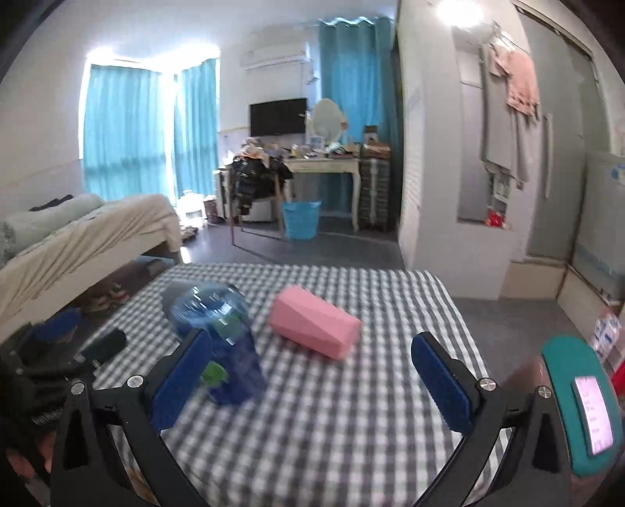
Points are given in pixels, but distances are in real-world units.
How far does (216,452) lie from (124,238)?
4.890ft

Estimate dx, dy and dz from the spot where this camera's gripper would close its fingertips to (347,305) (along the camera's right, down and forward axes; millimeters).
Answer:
(54, 30, 231)

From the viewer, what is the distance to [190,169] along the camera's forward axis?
10.277 ft

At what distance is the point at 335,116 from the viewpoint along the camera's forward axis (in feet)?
7.316

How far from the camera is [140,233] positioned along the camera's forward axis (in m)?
1.270

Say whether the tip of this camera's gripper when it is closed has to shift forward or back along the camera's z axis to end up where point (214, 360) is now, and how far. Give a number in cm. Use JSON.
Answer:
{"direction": "forward", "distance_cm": 4.3}

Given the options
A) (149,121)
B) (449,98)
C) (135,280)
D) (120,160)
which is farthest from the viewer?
(149,121)

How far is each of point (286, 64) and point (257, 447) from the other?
3.218 metres

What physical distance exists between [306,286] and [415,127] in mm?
1340

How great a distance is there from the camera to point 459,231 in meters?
1.047

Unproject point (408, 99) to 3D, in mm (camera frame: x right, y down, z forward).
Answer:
(722, -1220, 1405)

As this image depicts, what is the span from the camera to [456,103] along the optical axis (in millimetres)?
795

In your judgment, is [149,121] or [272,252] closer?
[272,252]

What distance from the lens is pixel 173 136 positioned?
2956mm

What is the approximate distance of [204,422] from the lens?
0.179m

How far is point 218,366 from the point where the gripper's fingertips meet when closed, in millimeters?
101

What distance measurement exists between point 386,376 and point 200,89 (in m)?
3.957

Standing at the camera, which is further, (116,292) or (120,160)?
(120,160)

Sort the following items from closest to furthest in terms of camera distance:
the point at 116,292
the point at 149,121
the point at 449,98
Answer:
the point at 449,98
the point at 116,292
the point at 149,121

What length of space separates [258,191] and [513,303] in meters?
1.985

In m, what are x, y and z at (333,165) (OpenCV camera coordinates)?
(0.206, -0.901, 2.131)

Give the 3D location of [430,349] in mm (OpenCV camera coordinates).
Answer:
(49, 36, 86)

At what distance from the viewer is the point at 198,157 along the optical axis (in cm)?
303.8

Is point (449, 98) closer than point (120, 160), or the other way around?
point (449, 98)

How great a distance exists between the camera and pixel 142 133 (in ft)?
7.963

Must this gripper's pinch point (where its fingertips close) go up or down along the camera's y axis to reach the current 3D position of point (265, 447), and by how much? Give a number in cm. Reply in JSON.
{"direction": "down", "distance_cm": 12.5}

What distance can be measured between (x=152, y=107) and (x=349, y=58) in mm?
2794
